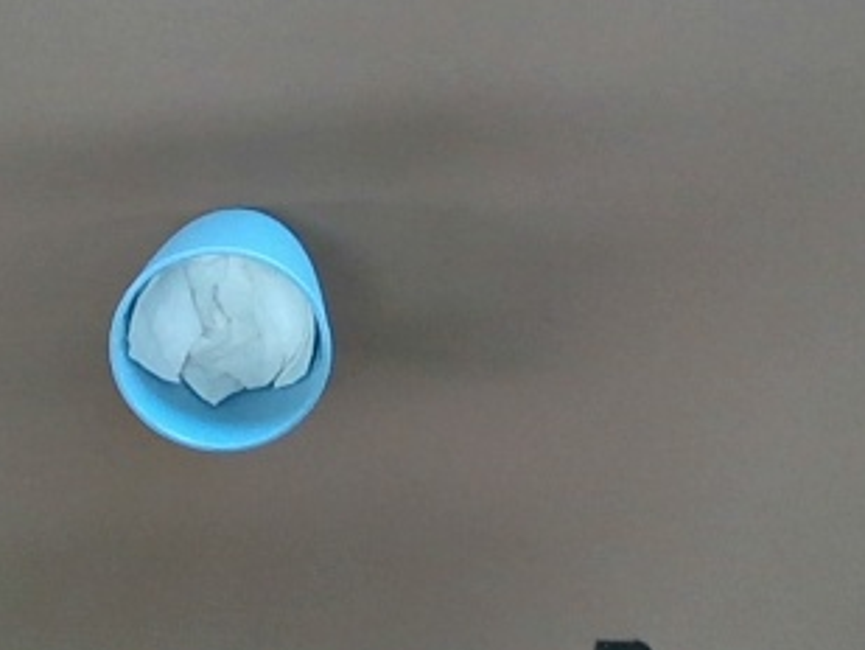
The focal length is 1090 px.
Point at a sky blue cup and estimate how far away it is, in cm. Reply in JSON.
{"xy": [253, 418], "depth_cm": 42.0}
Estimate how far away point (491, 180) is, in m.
0.478
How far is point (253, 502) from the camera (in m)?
0.520
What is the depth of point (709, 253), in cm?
49.1
